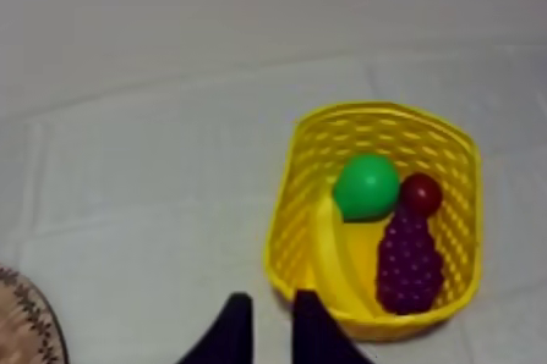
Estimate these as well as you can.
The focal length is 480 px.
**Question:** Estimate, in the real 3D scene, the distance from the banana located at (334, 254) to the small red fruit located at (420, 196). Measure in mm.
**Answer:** 107

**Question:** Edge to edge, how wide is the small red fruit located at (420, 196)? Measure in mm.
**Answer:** 45

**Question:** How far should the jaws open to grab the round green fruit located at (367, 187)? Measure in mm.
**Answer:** 67

